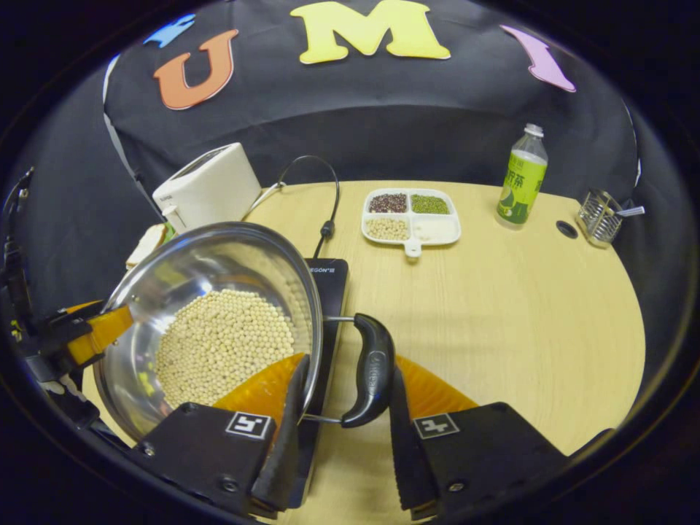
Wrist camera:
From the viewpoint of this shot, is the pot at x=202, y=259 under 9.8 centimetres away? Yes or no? No
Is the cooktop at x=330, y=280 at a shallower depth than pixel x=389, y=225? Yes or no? Yes
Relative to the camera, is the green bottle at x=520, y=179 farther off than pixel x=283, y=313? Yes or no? Yes
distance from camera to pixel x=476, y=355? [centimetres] 21.9 centimetres
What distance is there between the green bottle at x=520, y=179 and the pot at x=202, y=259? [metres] 0.459 metres
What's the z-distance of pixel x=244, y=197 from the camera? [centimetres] 45.6 centimetres
